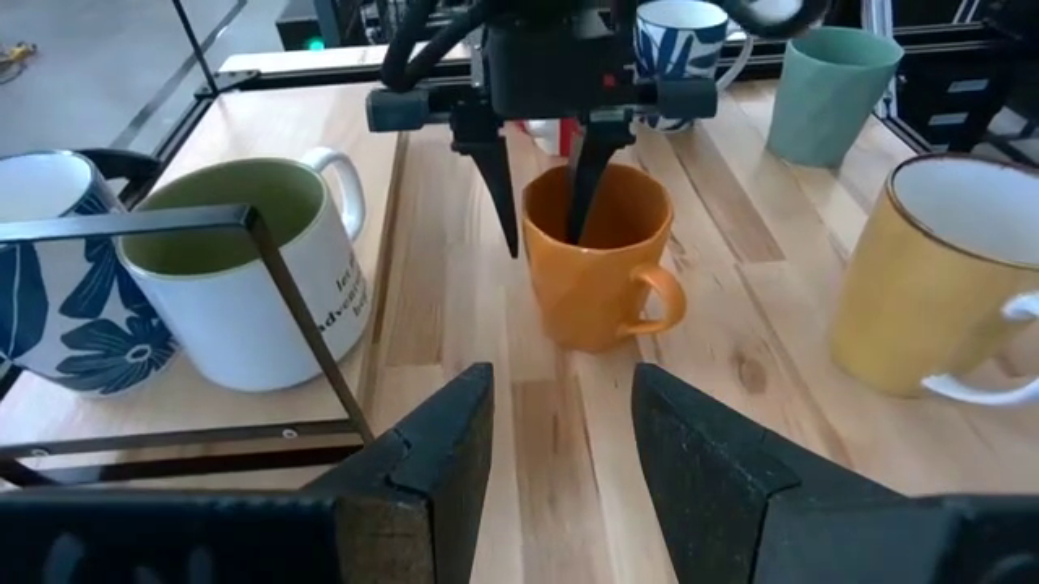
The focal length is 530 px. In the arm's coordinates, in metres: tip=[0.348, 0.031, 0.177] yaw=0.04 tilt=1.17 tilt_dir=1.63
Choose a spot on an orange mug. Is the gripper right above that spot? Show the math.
Orange mug: pixel (593, 276)
Spot straight below the gripper: below the image
Offset right in the image ≈ 0.022 m
Offset up in the image ≈ 0.150 m
Image right, in the arm's axes = (cos(yaw), sin(yaw)) = (cos(0.04), sin(0.04)) = (0.999, 0.040)
Image up, in the arm's axes = (-sin(yaw), cos(yaw)) = (-0.040, 0.999)
Move = offset right × image right + offset up × image up = 0.022 × (0.999, 0.040) + 0.150 × (-0.040, 0.999) = (0.016, 0.151) m
New position = tip + move = (0.348, 0.031) + (0.016, 0.151) = (0.364, 0.182) m
Distance to move = √(0.016² + 0.151²) = 0.152 m
Lined up (within 0.02 m)? 0.152 ≥ 0.02, so no
